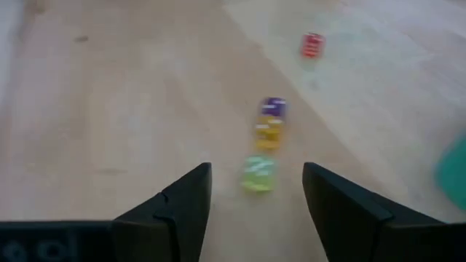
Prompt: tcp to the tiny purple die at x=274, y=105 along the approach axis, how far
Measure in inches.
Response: 1.9 in

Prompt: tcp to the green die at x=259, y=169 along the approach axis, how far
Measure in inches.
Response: 0.7 in

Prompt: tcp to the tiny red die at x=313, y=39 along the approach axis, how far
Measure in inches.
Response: 4.7 in

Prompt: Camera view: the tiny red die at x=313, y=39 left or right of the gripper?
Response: Right

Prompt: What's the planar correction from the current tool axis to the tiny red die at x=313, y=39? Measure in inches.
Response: 2.2 in right, then 2.3 in up

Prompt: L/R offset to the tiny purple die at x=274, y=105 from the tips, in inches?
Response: 0.6 in right

